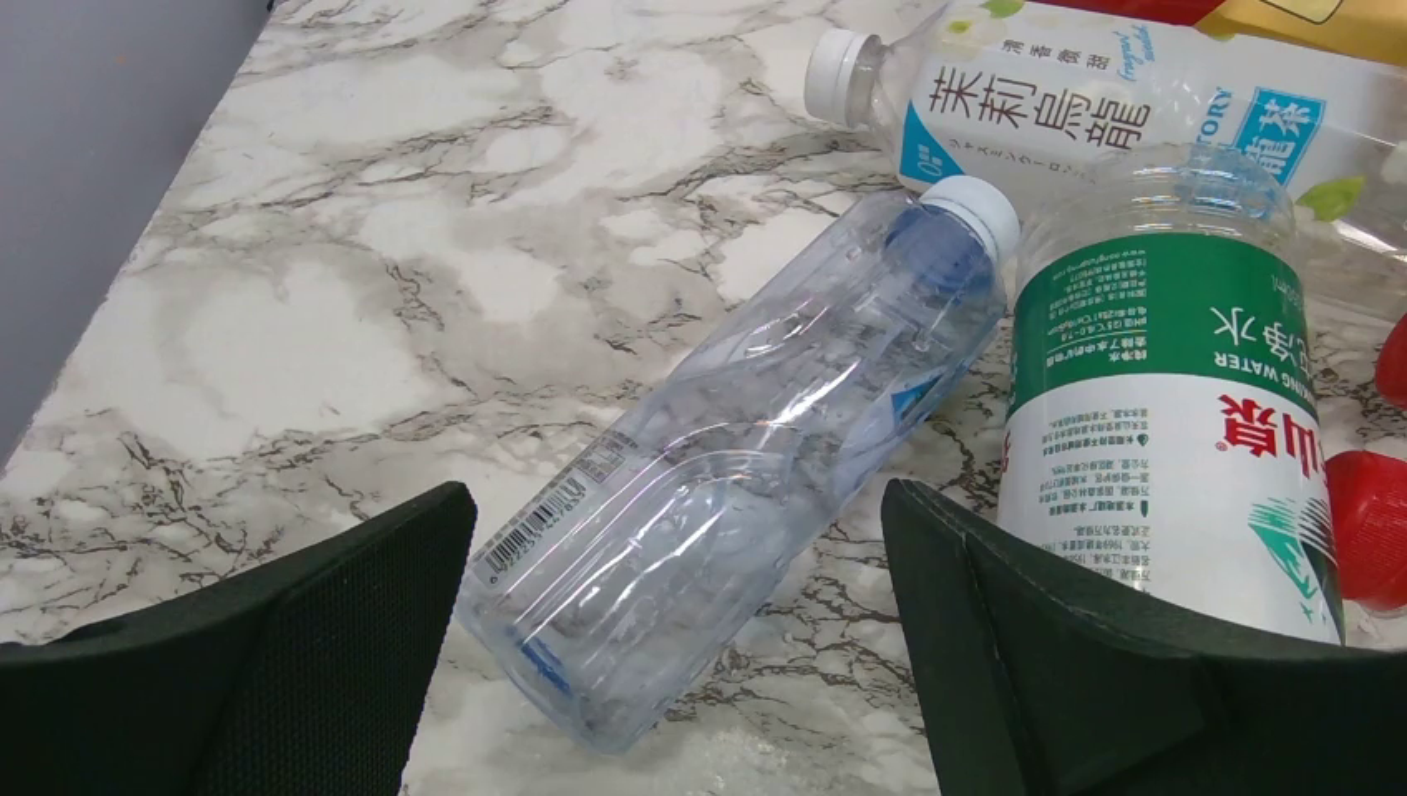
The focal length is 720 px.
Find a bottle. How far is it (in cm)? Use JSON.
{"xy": [618, 581], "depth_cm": 15.8}
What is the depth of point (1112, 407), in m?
0.146
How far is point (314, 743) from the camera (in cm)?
9.0
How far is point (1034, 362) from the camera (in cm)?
16.6
